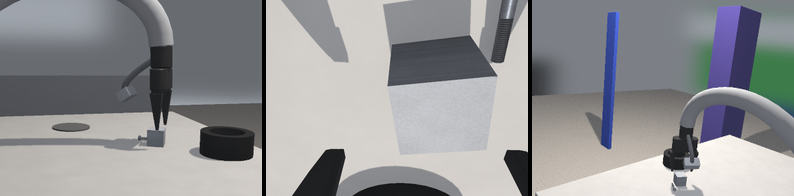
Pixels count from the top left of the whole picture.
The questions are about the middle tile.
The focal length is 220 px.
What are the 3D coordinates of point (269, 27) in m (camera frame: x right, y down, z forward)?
(-0.062, -0.034, 0.104)

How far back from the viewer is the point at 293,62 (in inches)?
4.55

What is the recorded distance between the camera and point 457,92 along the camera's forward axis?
0.08 m

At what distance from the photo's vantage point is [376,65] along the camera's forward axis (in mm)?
116

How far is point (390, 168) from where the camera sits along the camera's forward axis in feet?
0.55

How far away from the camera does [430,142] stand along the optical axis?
95 millimetres

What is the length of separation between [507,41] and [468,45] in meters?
0.02

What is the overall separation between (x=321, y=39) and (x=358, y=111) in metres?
0.05

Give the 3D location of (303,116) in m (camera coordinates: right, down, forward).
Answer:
(-0.059, 0.012, 0.139)

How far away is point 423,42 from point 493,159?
10.3cm

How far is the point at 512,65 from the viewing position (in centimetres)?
11.4

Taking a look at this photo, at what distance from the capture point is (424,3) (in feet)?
0.32

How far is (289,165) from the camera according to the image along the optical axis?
0.17 metres
